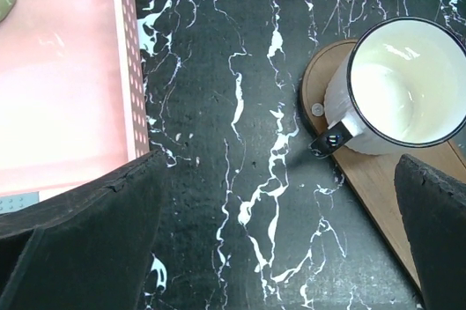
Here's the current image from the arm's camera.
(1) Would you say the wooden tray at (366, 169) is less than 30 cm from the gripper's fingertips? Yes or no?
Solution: yes
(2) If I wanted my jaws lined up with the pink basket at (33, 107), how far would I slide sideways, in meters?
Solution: left 0.225
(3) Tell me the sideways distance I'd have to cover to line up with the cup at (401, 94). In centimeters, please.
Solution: right 8.2
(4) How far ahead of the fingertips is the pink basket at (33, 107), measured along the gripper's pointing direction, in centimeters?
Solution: 14.0
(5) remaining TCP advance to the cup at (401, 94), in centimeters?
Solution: 9.8
